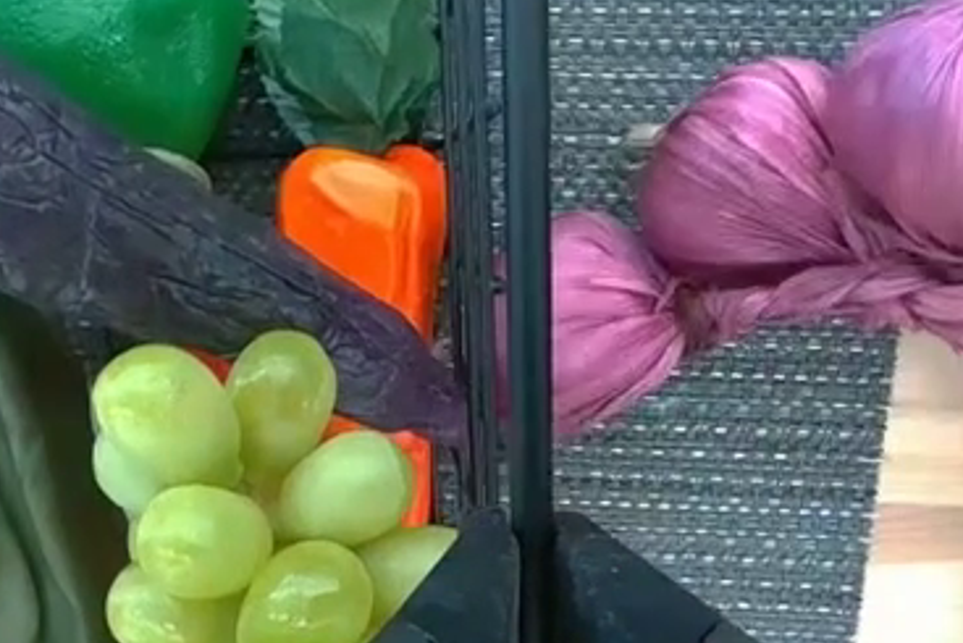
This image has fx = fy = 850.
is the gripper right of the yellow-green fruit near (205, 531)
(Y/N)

Y

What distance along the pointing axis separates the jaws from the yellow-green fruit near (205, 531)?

10 mm

